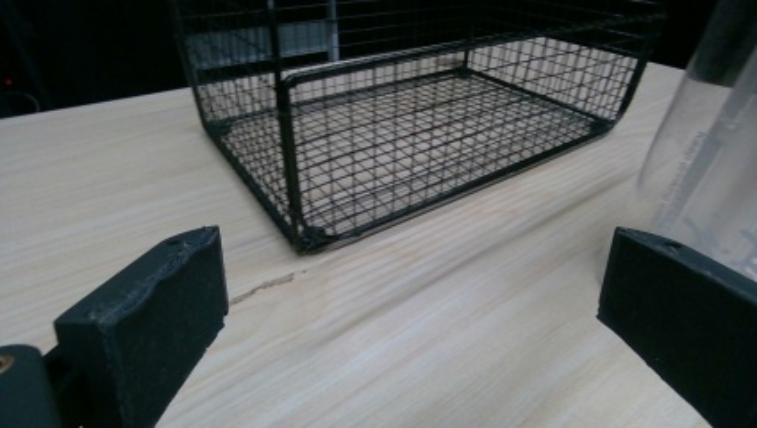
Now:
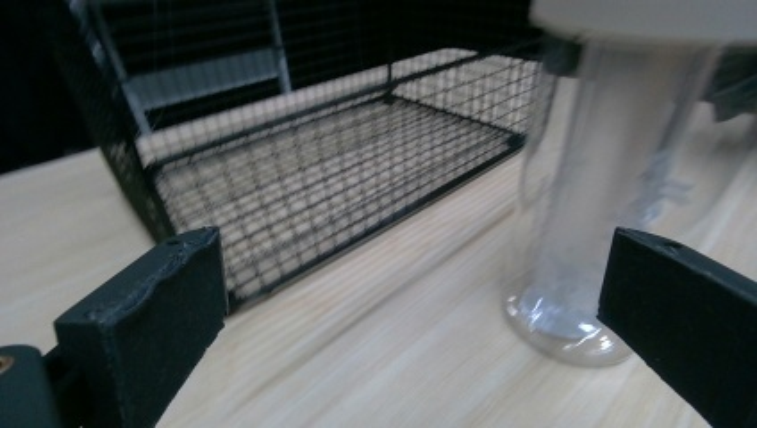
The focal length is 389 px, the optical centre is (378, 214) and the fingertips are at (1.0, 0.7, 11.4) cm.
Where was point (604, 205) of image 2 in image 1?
out of view
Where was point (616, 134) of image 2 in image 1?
out of view
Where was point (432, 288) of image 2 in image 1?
[524, 252]
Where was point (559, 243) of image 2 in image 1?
[699, 208]
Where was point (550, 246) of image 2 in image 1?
[687, 211]
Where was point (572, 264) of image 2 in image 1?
[709, 232]
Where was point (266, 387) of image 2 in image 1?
[361, 322]
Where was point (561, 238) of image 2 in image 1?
[703, 202]
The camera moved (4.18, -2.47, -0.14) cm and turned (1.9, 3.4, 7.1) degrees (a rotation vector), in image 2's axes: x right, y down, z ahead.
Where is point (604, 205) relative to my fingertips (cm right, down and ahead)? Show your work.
In image 1: out of view, so can't triangulate
Estimated depth ≈ 14.2 cm
Right of the camera = (x − centre x) × depth ÷ focal length = (604 − 378) × 14.2 ÷ 389 = 8.2 cm
Down from the camera = (y − centre y) × depth ÷ focal length = (205 − 214) × 14.2 ÷ 389 = -0.3 cm
From the fingertips = (right, down, depth) − fingertips = (8.2, -0.3, 14.2) − (1.0, 0.7, 11.4) = (7.2, -1.0, 2.8) cm
Between the fingers? no
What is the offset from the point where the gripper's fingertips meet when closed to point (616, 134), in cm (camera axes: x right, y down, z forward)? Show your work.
In image 1: out of view, so can't triangulate
Estimated depth ≈ 12.7 cm
Right of the camera = (x − centre x) × depth ÷ focal length = (616 − 378) × 12.7 ÷ 389 = 7.8 cm
Down from the camera = (y − centre y) × depth ÷ focal length = (134 − 214) × 12.7 ÷ 389 = -2.6 cm
From the fingertips = (right, down, depth) − fingertips = (7.8, -2.6, 12.7) − (1.0, 0.7, 11.4) = (6.8, -3.3, 1.3) cm
Between the fingers? no
